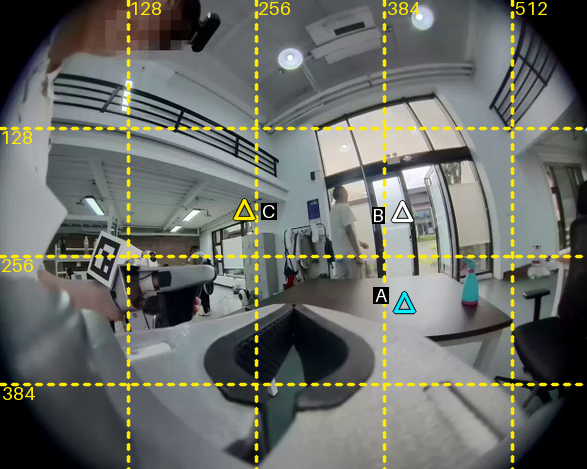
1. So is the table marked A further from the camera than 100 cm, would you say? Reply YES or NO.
NO
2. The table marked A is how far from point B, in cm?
257 cm
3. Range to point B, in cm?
235 cm
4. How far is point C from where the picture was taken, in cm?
422 cm
